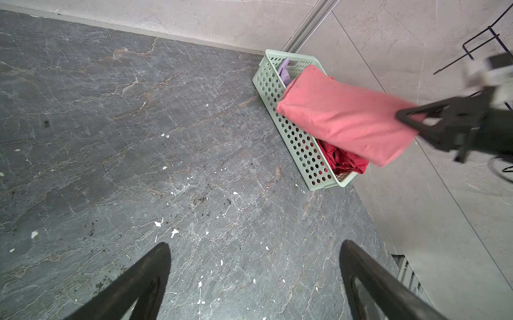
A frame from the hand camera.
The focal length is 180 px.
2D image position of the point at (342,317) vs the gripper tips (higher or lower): lower
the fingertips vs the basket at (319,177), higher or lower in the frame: lower
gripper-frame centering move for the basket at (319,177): right by 0.14 meters, then down by 0.14 meters
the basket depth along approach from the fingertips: 0.27 meters
